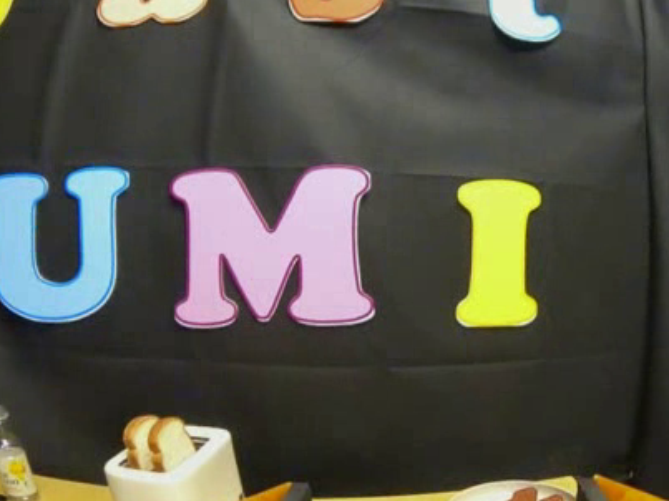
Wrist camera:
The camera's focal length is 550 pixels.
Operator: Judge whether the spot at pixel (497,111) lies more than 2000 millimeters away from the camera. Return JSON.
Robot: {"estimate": false}
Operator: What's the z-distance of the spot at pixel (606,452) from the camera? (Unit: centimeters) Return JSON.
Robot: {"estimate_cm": 98.4}
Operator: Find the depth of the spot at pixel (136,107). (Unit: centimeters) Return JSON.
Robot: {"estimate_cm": 92.7}
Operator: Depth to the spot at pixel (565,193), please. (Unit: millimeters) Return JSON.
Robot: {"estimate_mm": 1011}
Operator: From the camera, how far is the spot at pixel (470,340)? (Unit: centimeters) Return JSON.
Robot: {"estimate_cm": 96.1}
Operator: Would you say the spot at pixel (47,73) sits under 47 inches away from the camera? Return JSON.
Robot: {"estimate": true}
